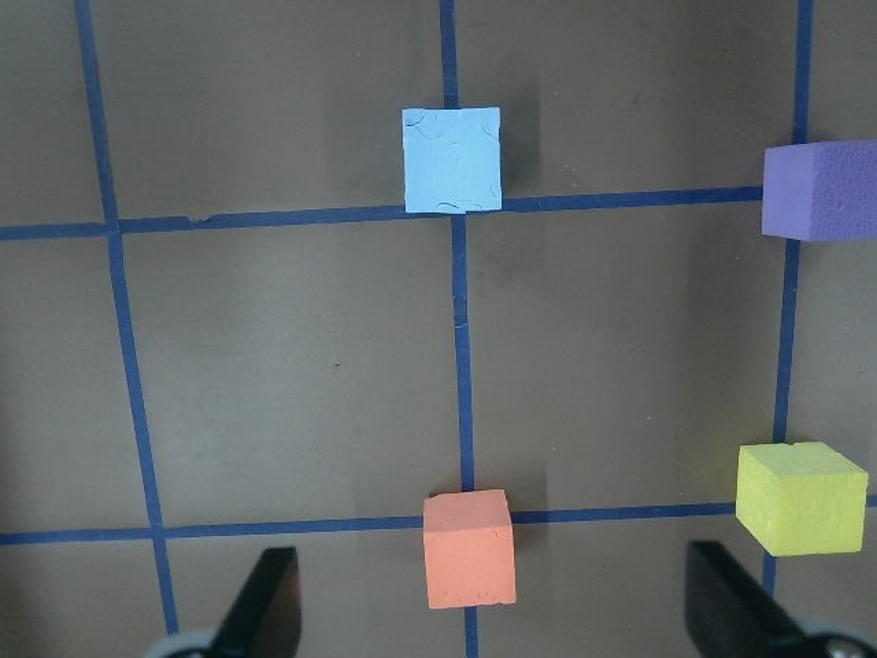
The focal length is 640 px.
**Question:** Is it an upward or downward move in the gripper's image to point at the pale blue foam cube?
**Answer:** Up

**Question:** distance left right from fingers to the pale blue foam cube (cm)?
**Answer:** Left 0.6 centimetres

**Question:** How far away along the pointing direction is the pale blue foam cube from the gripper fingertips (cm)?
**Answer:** ~23.8 centimetres

